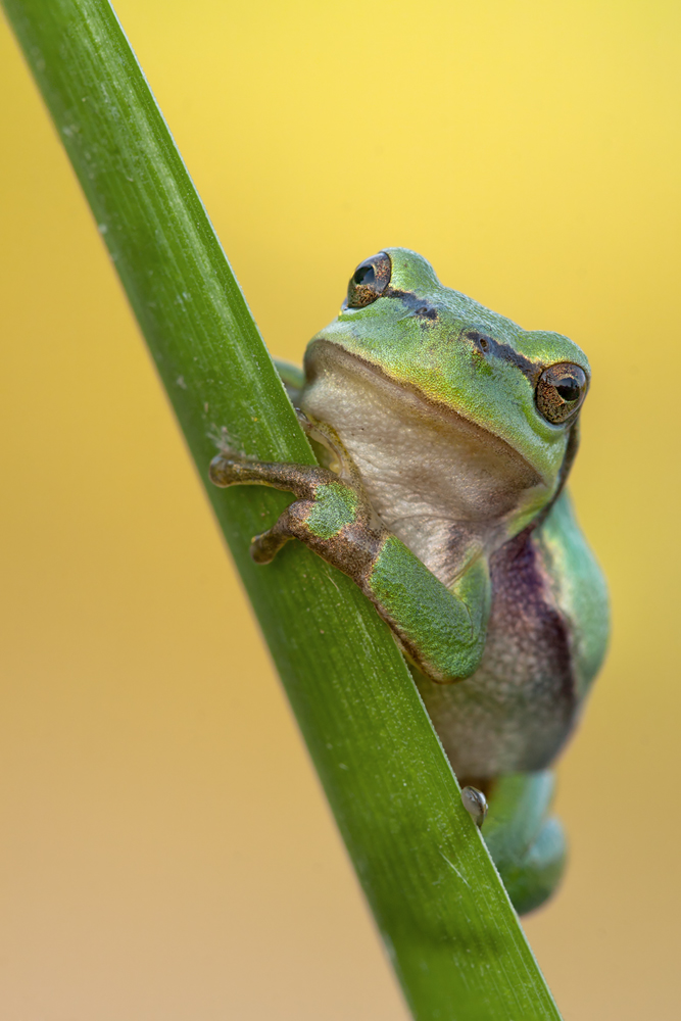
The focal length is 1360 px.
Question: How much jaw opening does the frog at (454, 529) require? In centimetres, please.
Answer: 1.7 cm.

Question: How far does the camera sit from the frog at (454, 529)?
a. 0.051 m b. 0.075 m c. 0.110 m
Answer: b.

